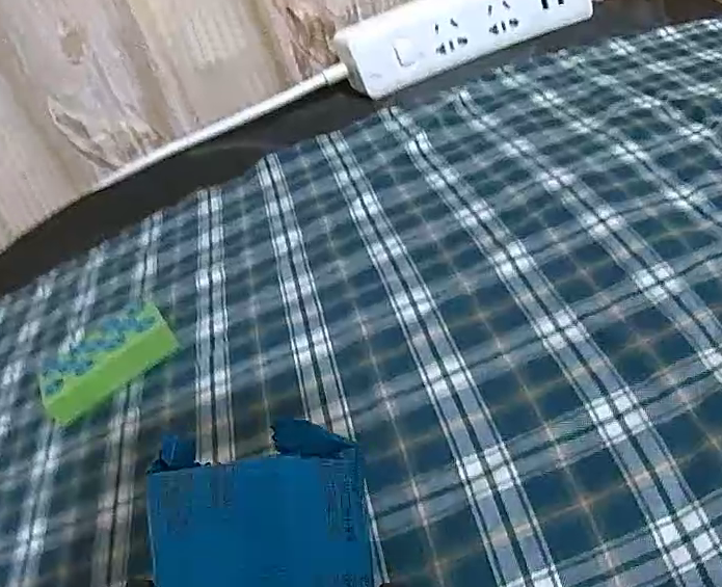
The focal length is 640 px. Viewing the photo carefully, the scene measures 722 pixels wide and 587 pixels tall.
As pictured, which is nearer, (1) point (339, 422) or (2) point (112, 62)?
(1) point (339, 422)

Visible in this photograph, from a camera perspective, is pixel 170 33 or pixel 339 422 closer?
pixel 339 422

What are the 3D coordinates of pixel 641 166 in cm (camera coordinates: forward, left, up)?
(24.3, -11.5, 5.6)

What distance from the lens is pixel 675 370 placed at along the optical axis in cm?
16.1

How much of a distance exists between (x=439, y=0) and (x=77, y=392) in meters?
0.33

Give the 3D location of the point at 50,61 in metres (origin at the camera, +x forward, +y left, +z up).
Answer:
(0.362, 0.190, 0.160)

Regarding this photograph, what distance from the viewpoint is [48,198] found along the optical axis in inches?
16.60

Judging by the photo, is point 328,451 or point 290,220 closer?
point 328,451

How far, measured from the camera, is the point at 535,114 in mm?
308

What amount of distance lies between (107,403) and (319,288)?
9.6 cm

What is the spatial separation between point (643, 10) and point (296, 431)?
0.41 metres

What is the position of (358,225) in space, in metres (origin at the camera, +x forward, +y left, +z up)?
(0.275, 0.000, 0.029)

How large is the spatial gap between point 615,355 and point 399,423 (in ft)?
0.22

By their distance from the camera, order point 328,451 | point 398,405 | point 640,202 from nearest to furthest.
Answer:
point 328,451, point 398,405, point 640,202

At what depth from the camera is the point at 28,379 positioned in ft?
0.91

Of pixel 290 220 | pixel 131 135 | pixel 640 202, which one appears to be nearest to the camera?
pixel 640 202

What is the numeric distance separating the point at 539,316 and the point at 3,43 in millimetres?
358

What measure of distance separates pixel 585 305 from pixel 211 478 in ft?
0.42

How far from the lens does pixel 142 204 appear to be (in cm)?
38.9

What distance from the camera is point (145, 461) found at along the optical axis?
7.99 inches

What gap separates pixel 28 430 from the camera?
0.800 ft

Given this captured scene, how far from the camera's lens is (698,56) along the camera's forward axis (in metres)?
0.32

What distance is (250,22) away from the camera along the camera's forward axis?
0.40 metres
